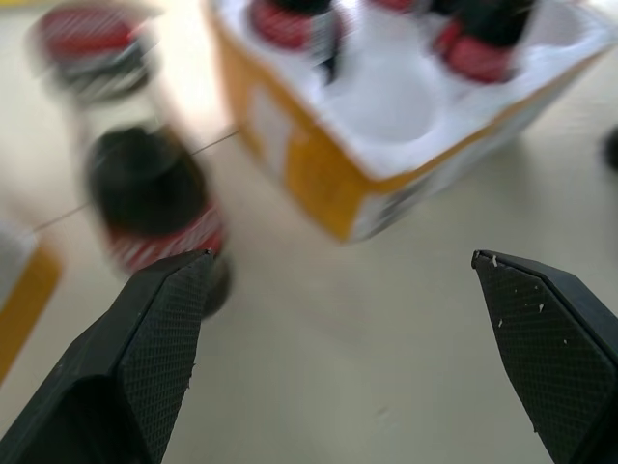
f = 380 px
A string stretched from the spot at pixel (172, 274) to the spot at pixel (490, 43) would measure 219 mm.
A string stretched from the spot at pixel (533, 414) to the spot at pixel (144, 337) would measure 76 mm.
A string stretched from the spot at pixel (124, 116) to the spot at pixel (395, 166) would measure 122 mm.
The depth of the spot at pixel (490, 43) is 212 mm.
